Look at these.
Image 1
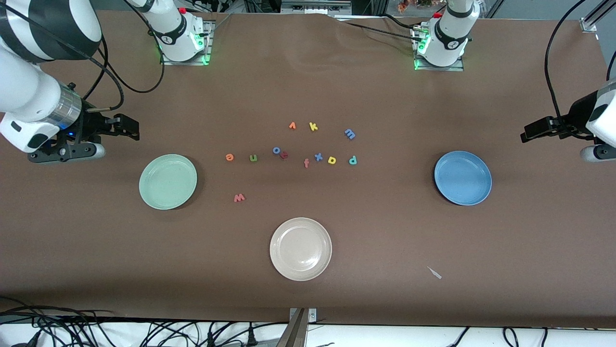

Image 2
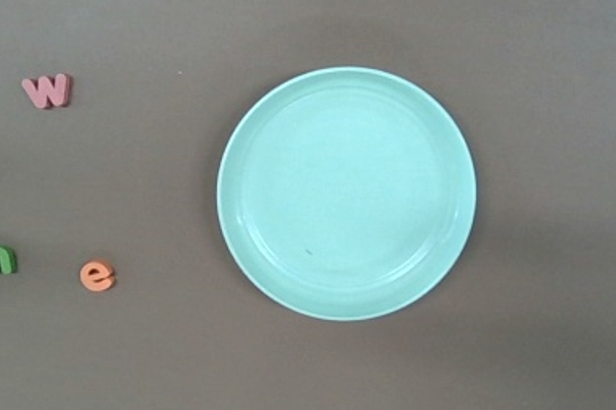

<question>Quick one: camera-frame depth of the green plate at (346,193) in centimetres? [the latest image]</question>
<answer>49.7 cm.</answer>
